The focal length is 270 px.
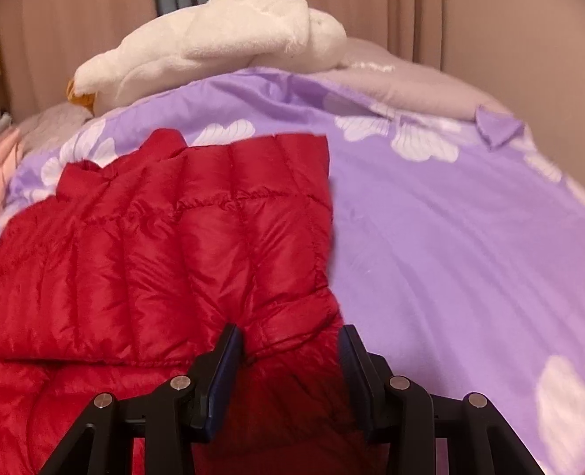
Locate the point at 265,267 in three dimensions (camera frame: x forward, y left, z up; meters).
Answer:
(0.119, 0.012, -0.013)

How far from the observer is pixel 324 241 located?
139mm

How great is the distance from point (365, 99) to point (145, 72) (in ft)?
1.260

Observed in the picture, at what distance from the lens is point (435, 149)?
29.0cm

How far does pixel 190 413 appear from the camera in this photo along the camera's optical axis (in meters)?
0.062

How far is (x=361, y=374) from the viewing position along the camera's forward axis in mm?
77

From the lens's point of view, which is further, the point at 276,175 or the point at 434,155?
the point at 434,155

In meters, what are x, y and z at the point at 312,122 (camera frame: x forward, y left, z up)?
(0.353, -0.027, 0.160)

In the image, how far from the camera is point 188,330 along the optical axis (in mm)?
102

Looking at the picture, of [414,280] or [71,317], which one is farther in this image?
[414,280]

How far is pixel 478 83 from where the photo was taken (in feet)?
2.695

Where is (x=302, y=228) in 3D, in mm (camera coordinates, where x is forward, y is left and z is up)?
(134, -5, 5)

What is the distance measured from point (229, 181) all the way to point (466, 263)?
163 millimetres

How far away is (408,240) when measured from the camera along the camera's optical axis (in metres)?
0.181

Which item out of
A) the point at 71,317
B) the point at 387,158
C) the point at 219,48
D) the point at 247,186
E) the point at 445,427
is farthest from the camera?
the point at 219,48

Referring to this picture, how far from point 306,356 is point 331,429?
0.107ft

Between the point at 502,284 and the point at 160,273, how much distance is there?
20.7 cm

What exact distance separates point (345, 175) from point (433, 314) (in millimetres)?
157

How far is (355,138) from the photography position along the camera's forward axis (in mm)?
321

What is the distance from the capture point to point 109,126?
0.371m

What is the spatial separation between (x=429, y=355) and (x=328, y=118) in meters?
0.325

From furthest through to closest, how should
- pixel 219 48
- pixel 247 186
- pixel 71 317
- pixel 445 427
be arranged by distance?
pixel 219 48
pixel 247 186
pixel 71 317
pixel 445 427

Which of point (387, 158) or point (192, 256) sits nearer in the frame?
point (192, 256)
